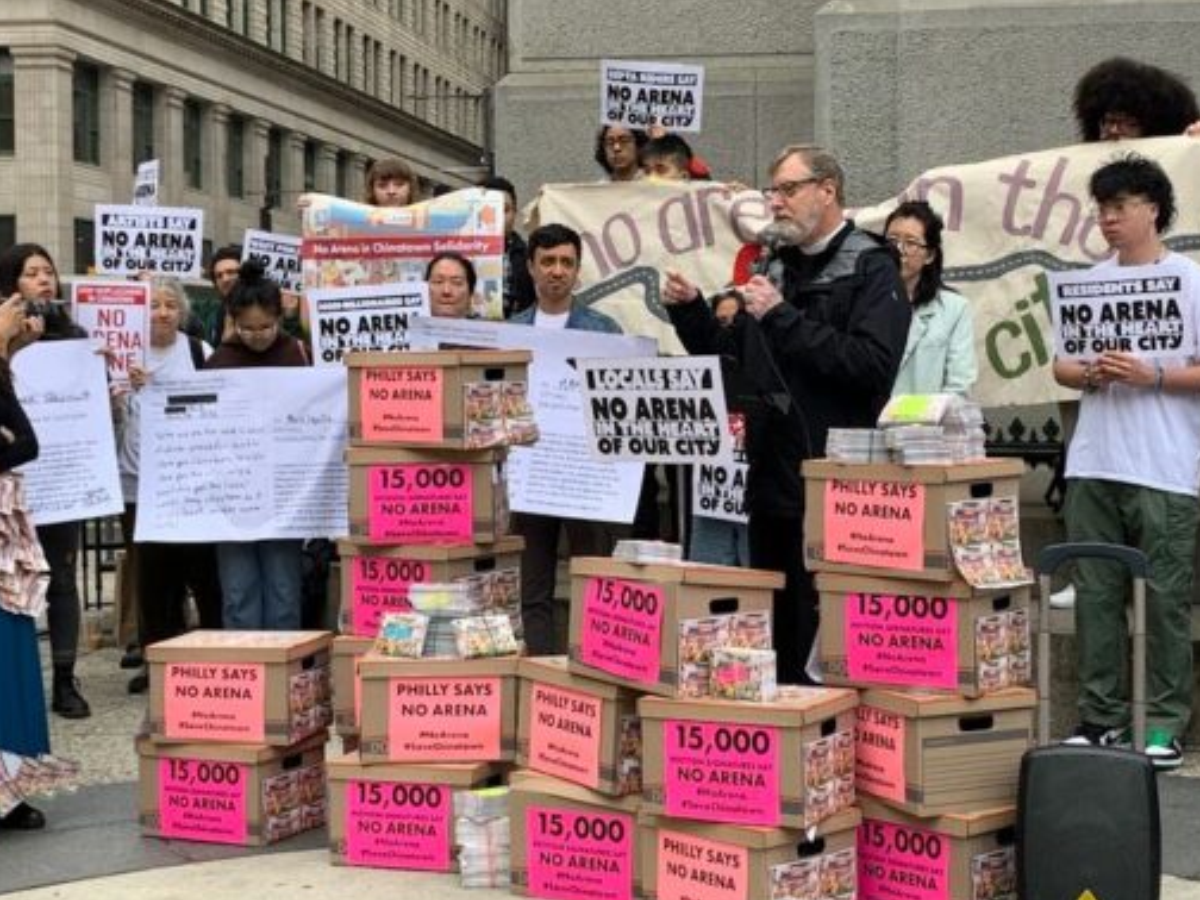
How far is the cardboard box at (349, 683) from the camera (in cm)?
644.5
